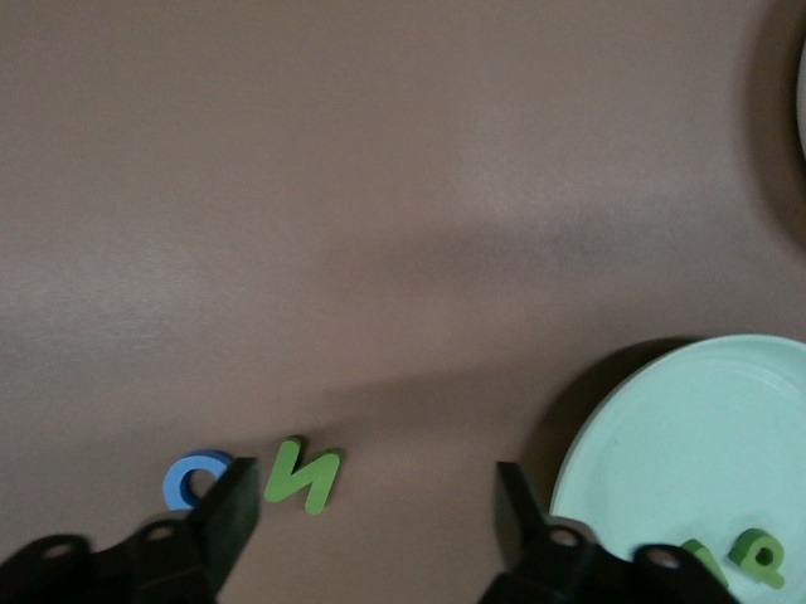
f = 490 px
(1) How far must the arm move sideways so the gripper is aligned with the small green foam letter at [286, 478]?
(A) 4.8 centimetres to the left (B) 4.8 centimetres to the right
Solution: A
(2) Relative to the TCP, is the green plate at [693, 452] off to the right?
(A) Yes (B) No
Solution: A
(3) What's the range from the camera to the green plate at [693, 452]?
(A) 53.4 centimetres (B) 26.8 centimetres
Solution: B
(4) I need the approach-axis distance from the fingertips to the small green foam letter at [286, 478].
(A) 12.2 centimetres (B) 37.9 centimetres (C) 21.5 centimetres (D) 6.9 centimetres
Solution: D
